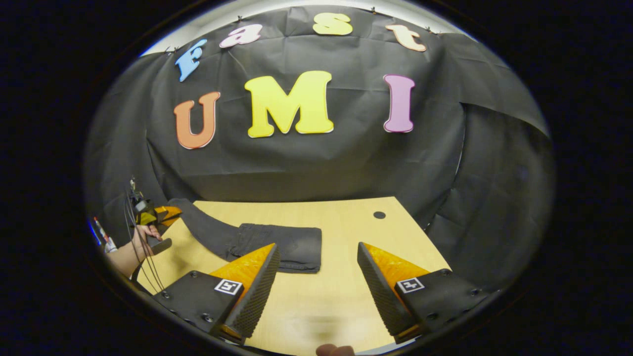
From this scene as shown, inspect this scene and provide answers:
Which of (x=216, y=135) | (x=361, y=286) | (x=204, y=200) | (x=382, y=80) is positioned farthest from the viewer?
(x=204, y=200)

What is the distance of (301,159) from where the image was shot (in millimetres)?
660

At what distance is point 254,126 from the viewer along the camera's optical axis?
0.598m

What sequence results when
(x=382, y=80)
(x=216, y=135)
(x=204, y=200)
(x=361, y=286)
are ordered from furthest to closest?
(x=204, y=200), (x=216, y=135), (x=382, y=80), (x=361, y=286)

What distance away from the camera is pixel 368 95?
53.5 centimetres

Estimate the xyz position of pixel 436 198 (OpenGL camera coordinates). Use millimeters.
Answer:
(705, -105, -741)

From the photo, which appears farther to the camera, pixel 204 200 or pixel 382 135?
pixel 204 200

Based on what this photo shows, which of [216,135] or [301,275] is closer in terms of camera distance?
[301,275]

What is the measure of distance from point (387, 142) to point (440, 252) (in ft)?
3.130

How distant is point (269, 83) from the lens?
514 millimetres

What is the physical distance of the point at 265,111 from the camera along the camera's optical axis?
571 mm

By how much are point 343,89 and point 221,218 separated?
855 millimetres

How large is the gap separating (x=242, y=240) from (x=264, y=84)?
2.318 ft

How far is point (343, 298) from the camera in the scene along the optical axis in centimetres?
31.6

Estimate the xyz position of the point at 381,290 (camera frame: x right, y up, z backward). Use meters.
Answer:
(0.042, -0.081, -0.074)

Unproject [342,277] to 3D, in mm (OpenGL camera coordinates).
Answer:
(74, -319, -388)

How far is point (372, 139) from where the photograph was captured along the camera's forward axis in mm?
618

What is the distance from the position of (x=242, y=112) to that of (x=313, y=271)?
73.4 centimetres

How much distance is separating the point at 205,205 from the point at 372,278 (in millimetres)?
941

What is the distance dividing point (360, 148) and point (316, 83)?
36.3 centimetres

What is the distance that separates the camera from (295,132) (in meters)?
0.615

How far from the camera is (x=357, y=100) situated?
1.800ft
